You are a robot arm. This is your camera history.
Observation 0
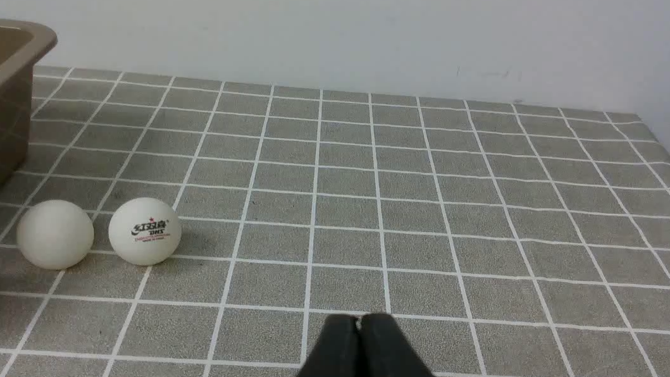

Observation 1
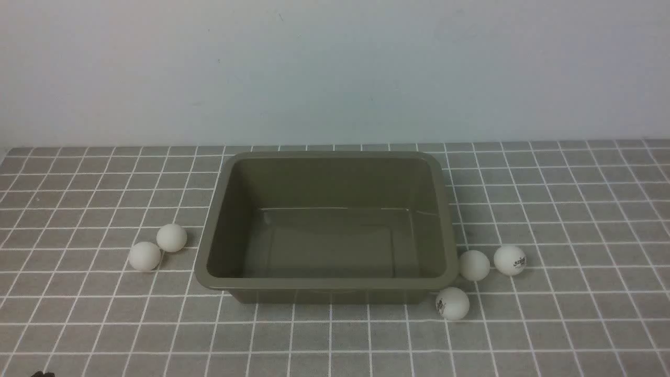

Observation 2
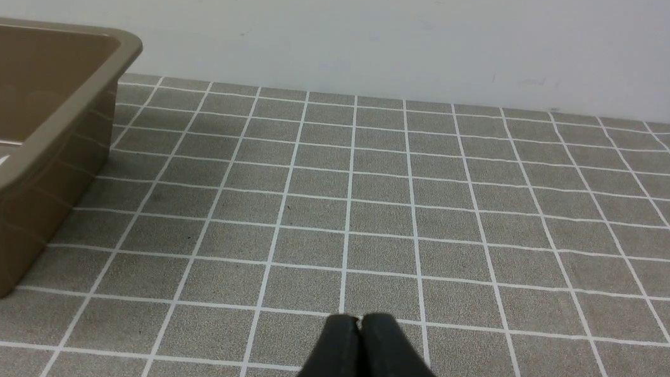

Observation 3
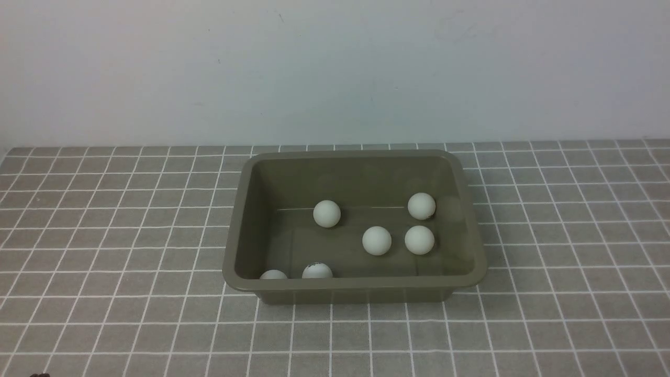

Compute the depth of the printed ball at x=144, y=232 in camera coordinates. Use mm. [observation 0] 330
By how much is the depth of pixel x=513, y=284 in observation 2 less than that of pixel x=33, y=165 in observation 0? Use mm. 63
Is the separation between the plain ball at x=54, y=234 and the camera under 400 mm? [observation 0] yep
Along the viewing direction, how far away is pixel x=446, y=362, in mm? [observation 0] 307
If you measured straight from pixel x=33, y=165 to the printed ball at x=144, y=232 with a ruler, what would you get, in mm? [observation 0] 152
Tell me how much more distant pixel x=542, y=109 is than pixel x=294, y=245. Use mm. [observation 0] 200
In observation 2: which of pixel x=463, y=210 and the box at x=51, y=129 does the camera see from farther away pixel x=463, y=210
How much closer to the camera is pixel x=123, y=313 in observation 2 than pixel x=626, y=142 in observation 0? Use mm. 209
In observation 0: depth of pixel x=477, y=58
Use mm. 556
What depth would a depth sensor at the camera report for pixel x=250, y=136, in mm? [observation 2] 496
